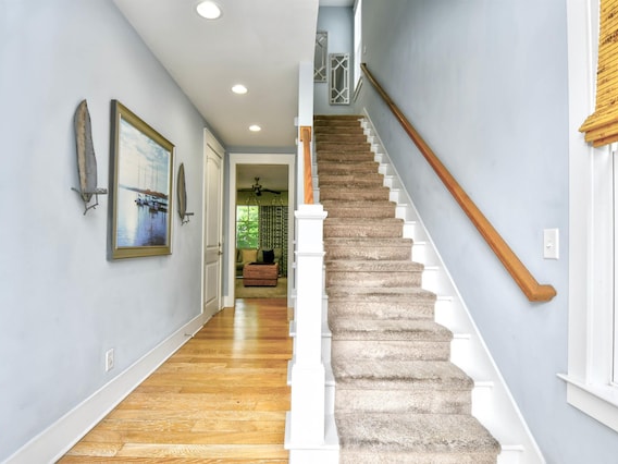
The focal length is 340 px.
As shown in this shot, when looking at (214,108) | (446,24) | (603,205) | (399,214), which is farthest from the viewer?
(214,108)

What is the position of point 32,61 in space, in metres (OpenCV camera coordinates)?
(-1.20, -0.74, 1.54)

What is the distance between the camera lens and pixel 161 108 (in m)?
2.96

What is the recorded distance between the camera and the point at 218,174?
501 centimetres

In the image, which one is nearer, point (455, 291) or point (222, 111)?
point (455, 291)

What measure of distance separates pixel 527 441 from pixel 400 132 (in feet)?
9.01

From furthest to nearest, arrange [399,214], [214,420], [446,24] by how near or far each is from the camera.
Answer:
[399,214] → [446,24] → [214,420]

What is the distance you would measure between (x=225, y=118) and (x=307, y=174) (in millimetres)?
2490

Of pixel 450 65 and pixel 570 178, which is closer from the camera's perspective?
pixel 570 178

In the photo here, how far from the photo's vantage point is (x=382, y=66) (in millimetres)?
4277

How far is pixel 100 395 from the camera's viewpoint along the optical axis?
205 cm

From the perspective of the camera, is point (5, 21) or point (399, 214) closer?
point (5, 21)

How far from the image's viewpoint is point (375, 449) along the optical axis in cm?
156

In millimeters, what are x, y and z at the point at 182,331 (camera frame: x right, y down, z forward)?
(-1258, 990, 3461)

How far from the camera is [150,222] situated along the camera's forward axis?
2709 mm

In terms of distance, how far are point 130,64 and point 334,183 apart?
1990 mm

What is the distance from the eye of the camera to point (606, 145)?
117cm

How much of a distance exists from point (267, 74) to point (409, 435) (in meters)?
2.86

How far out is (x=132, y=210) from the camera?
2.40 metres

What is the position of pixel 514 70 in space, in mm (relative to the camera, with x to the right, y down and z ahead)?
(991, -781, 1628)

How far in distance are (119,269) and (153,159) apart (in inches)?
37.2

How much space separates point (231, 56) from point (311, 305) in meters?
2.13

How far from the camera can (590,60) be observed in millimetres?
1206
